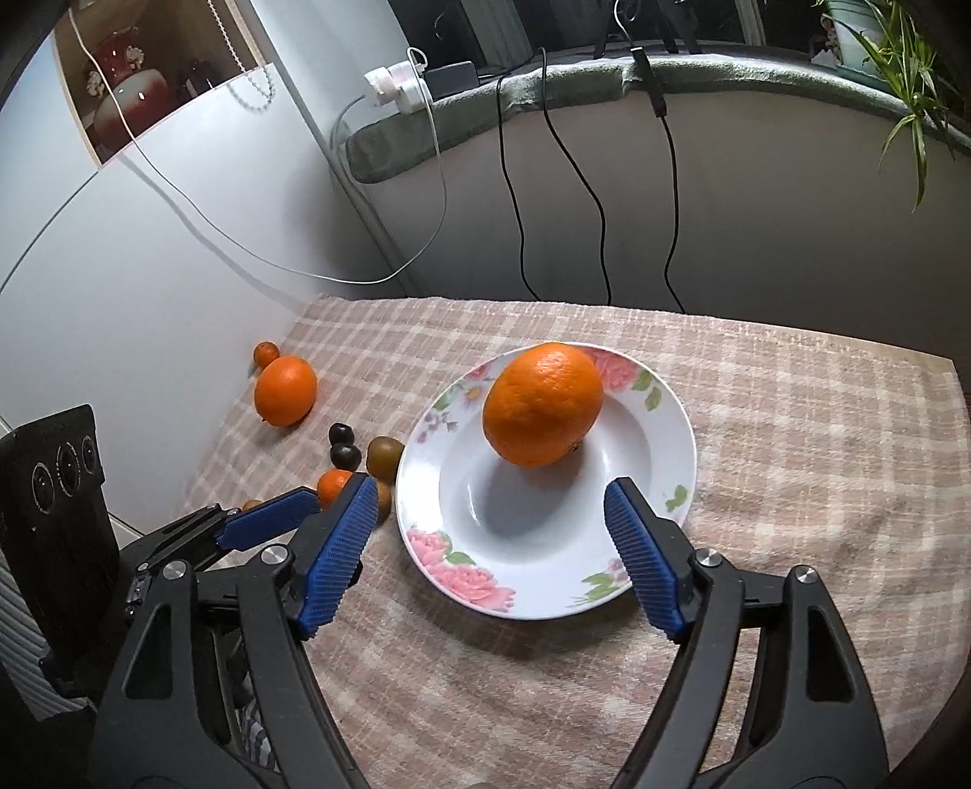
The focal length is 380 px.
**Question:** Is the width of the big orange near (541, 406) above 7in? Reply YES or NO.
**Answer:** NO

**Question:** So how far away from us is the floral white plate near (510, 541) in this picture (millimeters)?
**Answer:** The depth is 207mm.

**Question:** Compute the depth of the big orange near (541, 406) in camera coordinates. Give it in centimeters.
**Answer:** 18.3cm from the camera.

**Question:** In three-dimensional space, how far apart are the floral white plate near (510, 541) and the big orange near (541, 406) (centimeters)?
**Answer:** Close to 8.6cm.

